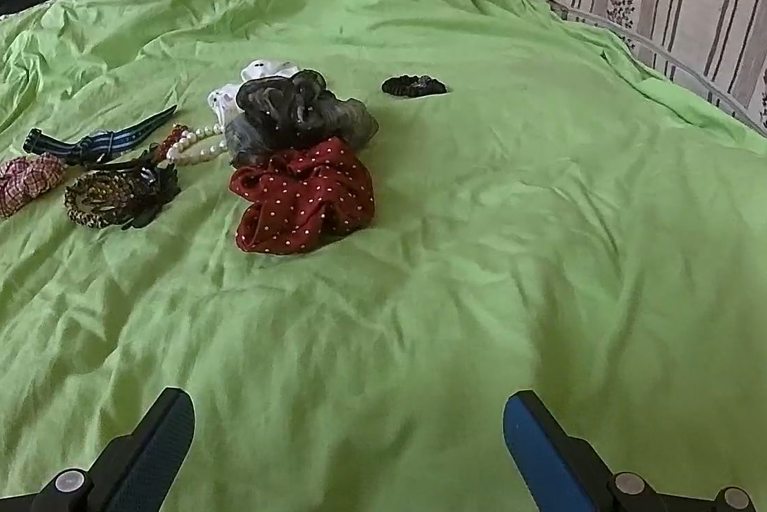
**Question:** Quick check: width of the dark red polka-dot scrunchie in cm?
**Answer:** 7.2 cm

